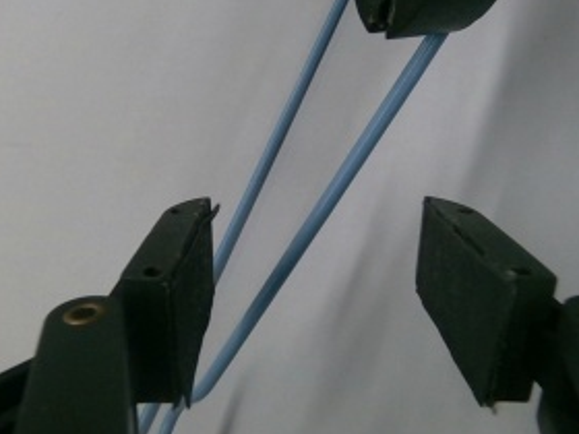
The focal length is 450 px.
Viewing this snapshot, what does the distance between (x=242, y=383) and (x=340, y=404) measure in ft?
0.118

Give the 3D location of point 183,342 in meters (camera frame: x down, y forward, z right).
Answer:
(0.022, 0.078, -0.019)

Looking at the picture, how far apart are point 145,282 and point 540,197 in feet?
0.402

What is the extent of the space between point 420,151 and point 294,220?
5.2 cm

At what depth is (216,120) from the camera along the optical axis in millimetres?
203

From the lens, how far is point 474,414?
130 millimetres

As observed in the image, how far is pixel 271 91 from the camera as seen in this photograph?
0.195 metres

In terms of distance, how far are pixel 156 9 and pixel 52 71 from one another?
8.0 centimetres

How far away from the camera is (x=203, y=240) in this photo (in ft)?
0.309

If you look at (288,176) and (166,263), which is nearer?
(166,263)

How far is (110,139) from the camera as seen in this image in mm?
228

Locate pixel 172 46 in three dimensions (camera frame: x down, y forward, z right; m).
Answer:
(-0.089, 0.230, -0.061)

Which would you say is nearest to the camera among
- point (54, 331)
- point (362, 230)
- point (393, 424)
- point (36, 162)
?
point (54, 331)

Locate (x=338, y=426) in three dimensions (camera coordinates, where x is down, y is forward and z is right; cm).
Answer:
(6.6, 14.3, 1.5)

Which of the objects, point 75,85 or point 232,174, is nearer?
point 232,174

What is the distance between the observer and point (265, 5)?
21.2cm

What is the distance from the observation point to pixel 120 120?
0.229 metres

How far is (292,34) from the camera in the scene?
200 mm

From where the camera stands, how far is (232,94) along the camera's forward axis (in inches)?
8.00

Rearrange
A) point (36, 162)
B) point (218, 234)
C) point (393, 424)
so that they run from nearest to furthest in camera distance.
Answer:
1. point (393, 424)
2. point (218, 234)
3. point (36, 162)

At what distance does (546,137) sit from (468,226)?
79 millimetres

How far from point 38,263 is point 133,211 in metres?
0.062

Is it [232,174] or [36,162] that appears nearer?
[232,174]
